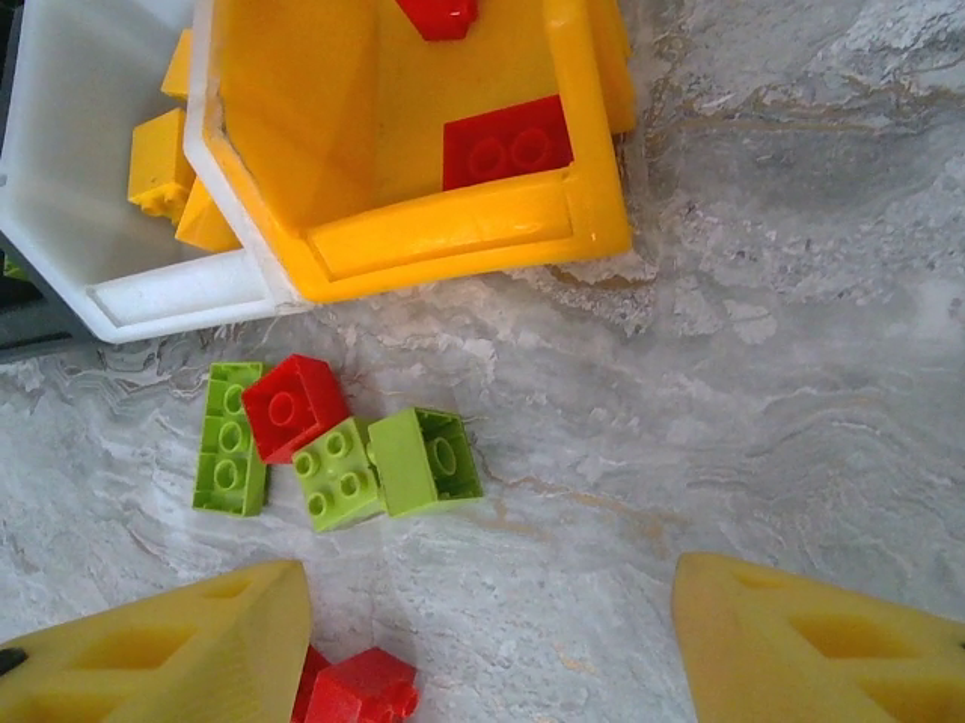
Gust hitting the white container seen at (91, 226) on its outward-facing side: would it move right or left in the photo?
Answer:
right
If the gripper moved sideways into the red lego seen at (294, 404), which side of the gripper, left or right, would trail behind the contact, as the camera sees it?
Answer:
right
